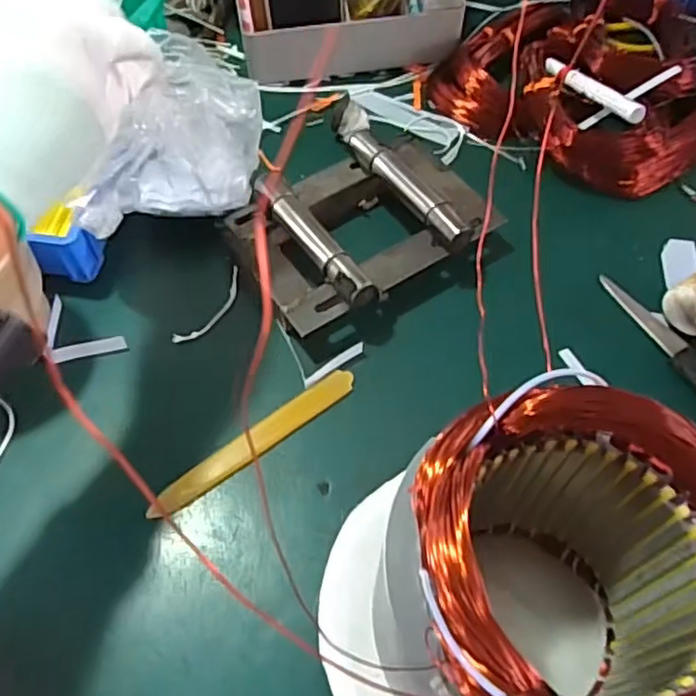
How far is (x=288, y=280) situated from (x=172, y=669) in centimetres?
27.0

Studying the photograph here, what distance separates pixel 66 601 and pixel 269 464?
14.9 centimetres

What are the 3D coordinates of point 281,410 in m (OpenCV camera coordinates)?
(-0.048, 0.045, 0.462)

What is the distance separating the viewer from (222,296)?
518 millimetres

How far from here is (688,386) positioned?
47.5 centimetres

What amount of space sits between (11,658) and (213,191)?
0.34 metres

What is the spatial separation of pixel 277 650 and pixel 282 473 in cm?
11.2

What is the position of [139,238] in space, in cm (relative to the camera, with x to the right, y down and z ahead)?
(-18.4, -9.7, 56.8)

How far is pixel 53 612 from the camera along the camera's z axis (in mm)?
394

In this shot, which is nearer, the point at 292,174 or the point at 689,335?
the point at 689,335

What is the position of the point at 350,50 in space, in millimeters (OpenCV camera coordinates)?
(2, -307, 665)

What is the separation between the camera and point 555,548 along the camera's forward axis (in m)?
0.39

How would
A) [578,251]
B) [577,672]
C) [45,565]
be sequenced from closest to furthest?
[577,672]
[45,565]
[578,251]

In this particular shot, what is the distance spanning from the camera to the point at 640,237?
56.6 centimetres

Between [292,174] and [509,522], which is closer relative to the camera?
[509,522]

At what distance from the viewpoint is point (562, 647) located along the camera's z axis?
0.37 meters

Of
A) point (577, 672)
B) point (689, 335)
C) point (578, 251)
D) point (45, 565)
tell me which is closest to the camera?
point (577, 672)

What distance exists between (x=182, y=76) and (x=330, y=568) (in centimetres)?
31.7

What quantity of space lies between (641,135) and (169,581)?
528mm

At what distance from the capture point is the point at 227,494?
1.430 feet

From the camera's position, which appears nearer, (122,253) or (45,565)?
(45,565)

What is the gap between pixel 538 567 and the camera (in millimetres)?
386

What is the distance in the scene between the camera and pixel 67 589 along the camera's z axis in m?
0.40
